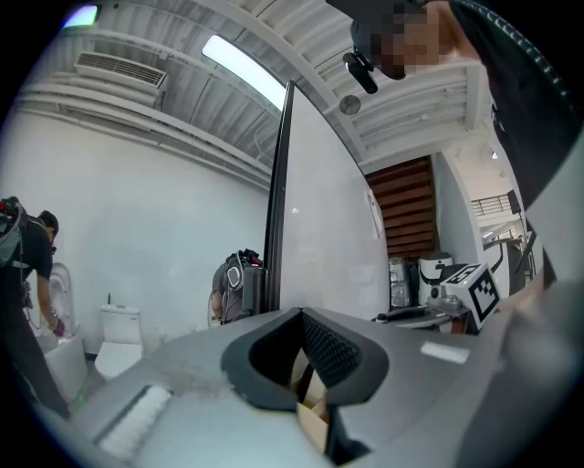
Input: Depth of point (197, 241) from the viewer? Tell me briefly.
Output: Roughly 1.46 m from the viewpoint.
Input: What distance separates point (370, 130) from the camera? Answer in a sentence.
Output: It's 1.41 m away.
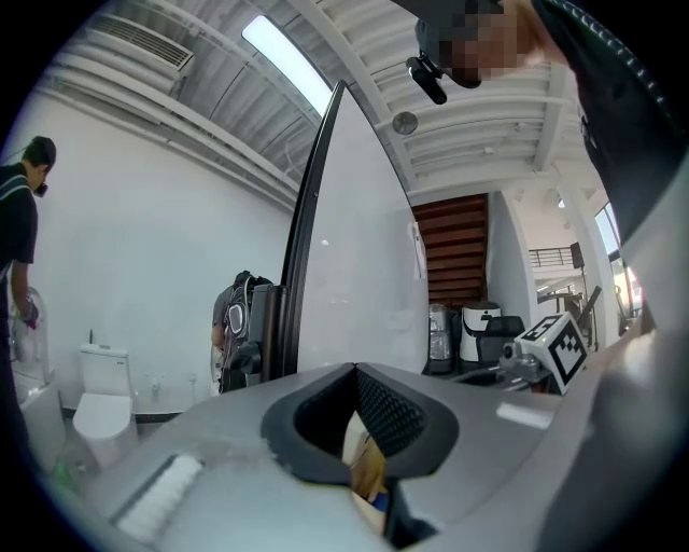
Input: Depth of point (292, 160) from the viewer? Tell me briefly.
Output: Roughly 1.65 m from the viewpoint.
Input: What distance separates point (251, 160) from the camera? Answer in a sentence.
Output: It's 1.27 m away.
